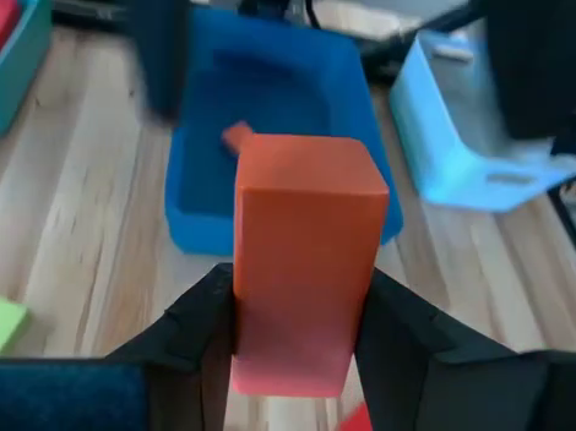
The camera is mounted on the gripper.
Do you know how wide the orange block at <310, 185> is? Measure in m. Digits only.
Answer:
0.029
In the real world, how long is the orange block at <310, 185>? Measure in m. Digits only.
Answer:
0.065
Please report the distance between the lens and the orange block at <310, 185>. Measure in m. Digits only.
Answer:
0.078
